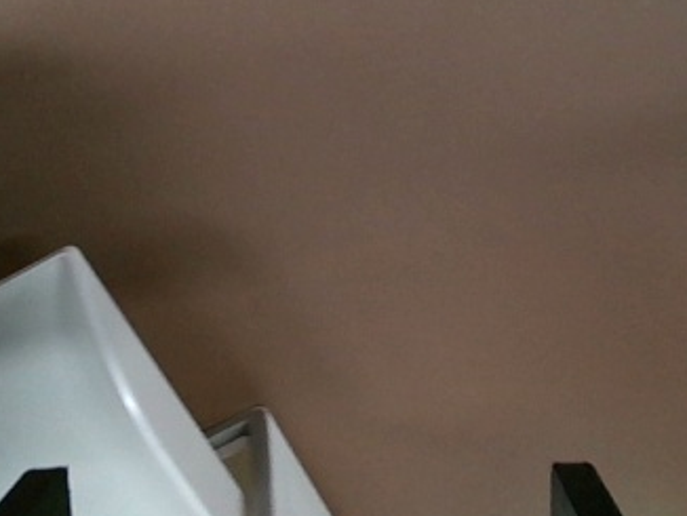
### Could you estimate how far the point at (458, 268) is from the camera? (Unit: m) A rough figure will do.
0.50 meters, roughly.

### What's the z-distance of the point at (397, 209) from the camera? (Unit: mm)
The point at (397, 209) sits about 477 millimeters away.

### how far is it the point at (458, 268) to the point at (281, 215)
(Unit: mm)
About 112 millimeters, straight-line.

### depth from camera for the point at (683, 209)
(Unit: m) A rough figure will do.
Somewhere near 0.50 meters.

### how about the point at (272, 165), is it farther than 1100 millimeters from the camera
no

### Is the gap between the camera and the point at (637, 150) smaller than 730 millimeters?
yes

